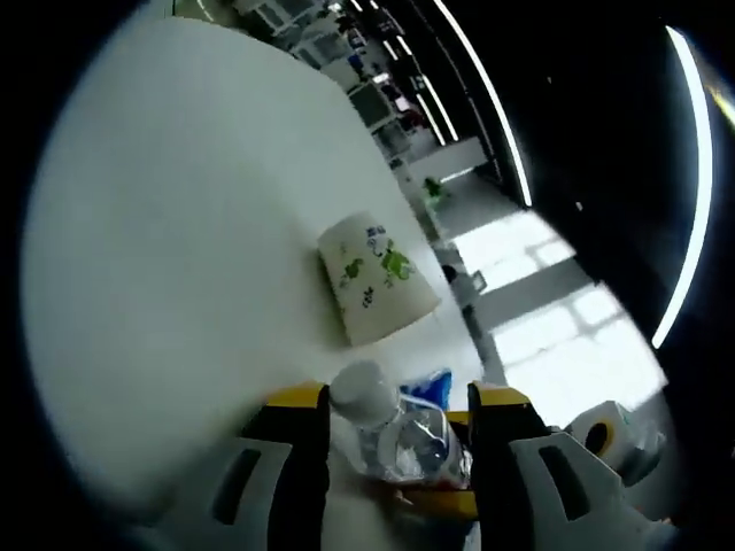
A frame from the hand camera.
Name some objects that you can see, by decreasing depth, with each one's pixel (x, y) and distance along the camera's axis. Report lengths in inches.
green potted plant: [435, 191]; 136.4 in
blue plastic packet: [435, 388]; 9.6 in
white floral paper cup: [379, 292]; 5.9 in

